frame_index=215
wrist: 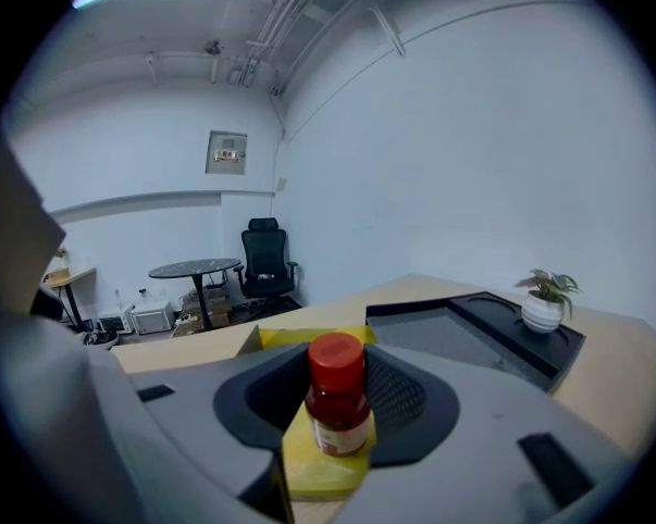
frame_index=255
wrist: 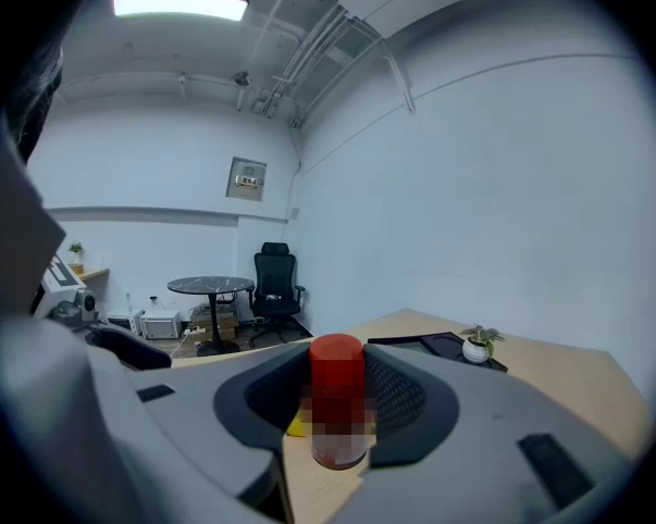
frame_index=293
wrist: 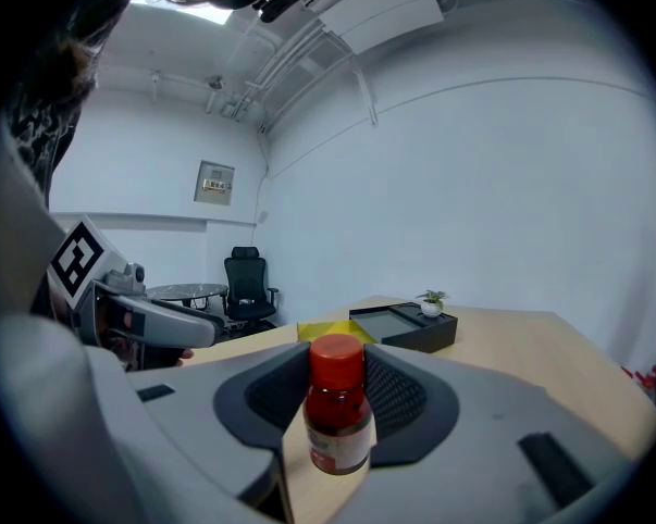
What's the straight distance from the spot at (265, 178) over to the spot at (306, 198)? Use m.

The distance from the spot at (265, 178) to the spot at (306, 198) is 1.162 m.

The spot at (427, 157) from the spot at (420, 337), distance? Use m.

The actual distance between the spot at (427, 157) and the spot at (420, 337) is close to 1.018 m.

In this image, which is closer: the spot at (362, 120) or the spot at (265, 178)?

Weighing the spot at (362, 120) against the spot at (265, 178) for camera distance, the nearer is the spot at (362, 120).

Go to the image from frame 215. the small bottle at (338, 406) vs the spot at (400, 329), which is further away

Ranking the small bottle at (338, 406) and the spot at (400, 329) by depth, the farther comes out as the spot at (400, 329).

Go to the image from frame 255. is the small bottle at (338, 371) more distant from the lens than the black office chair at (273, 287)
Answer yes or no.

no

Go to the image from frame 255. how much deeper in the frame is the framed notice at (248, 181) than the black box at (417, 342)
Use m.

From the camera, the framed notice at (248, 181) is more distant than the black box at (417, 342) by 1.590 m.

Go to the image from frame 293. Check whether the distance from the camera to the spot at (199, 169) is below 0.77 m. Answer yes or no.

no

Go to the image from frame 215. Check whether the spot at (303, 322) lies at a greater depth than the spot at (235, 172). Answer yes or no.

no

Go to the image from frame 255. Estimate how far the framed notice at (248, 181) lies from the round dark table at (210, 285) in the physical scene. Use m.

distance from the round dark table at (210, 285) to the framed notice at (248, 181) is roughly 1.458 m

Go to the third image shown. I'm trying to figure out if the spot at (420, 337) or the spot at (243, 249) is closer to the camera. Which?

Weighing the spot at (420, 337) against the spot at (243, 249) for camera distance, the nearer is the spot at (420, 337).

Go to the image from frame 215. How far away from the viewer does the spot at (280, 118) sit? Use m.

The spot at (280, 118) has a depth from the camera of 1.830 m.

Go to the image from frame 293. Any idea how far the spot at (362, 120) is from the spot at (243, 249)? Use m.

Going straight from the spot at (362, 120) to the spot at (243, 249) covers 1.988 m.

